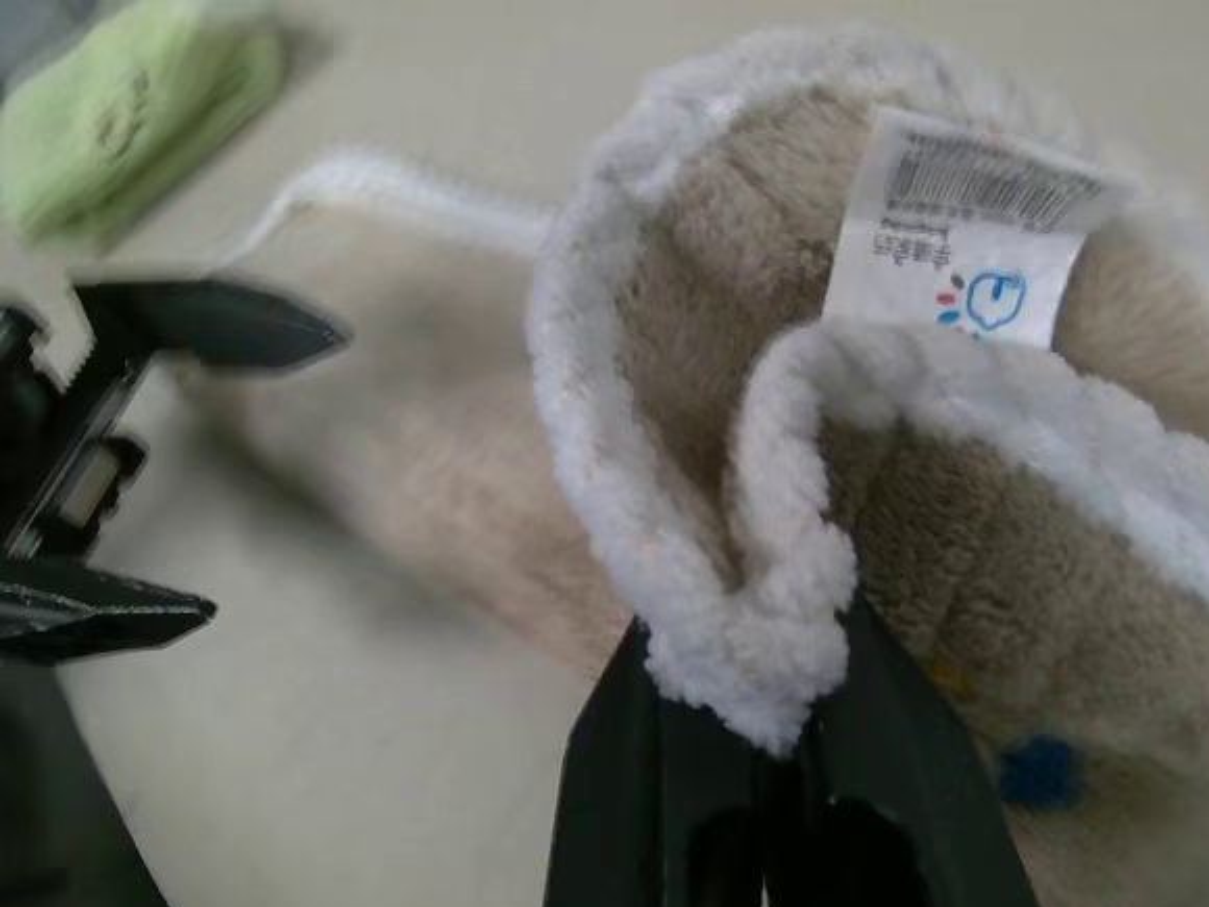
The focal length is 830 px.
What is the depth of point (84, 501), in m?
0.20
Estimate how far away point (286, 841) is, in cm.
19.4
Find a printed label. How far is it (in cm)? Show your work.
Location: (968, 230)
Edge pixels: (846, 206), (1070, 273)
Size in pixels = √((1070 - 846)² + (273 - 206)²) = 234 px
Actual size ≈ 2.8 cm
Distance = focal length · actual size / size in pixels = 830 · 2.8 / 234 = 9.9 cm
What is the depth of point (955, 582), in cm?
9.1
